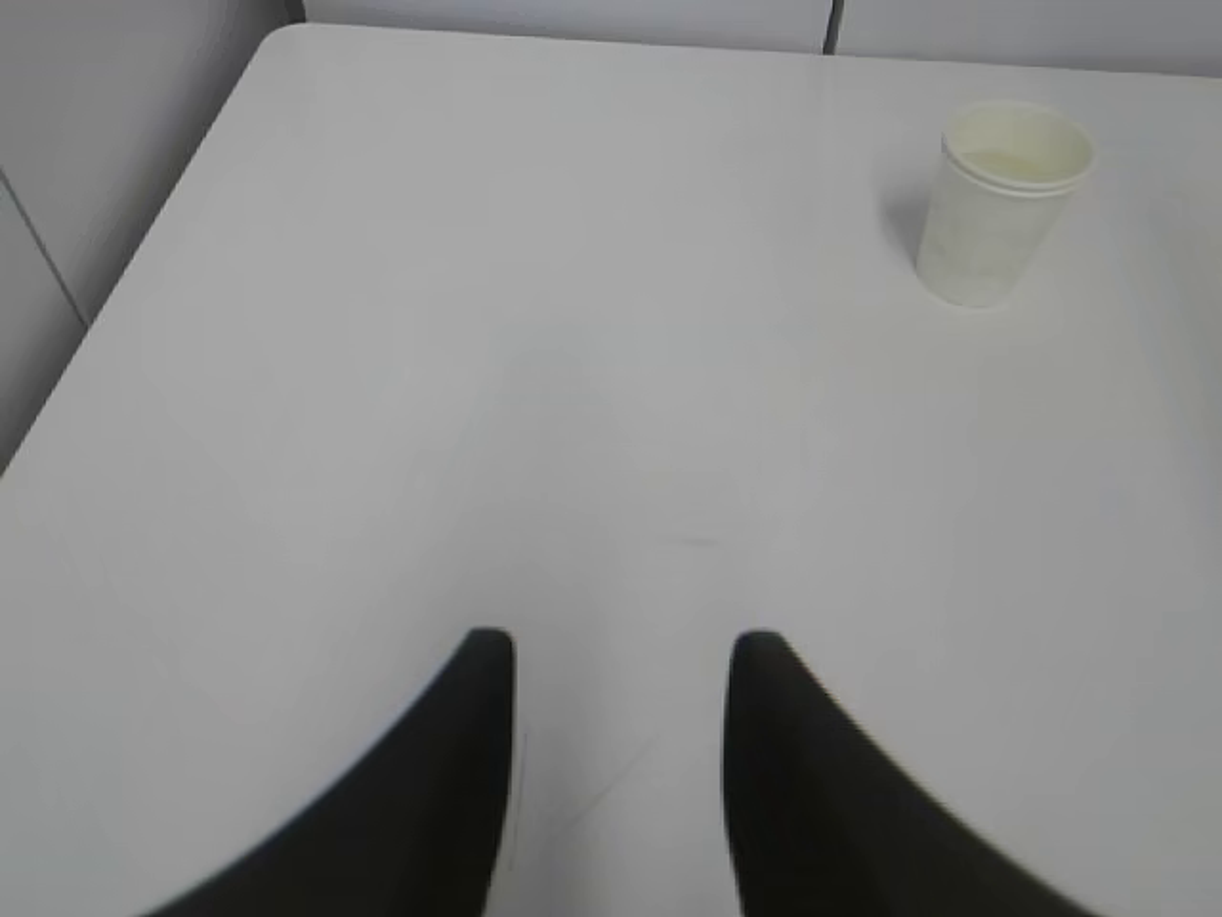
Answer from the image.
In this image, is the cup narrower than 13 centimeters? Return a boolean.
True
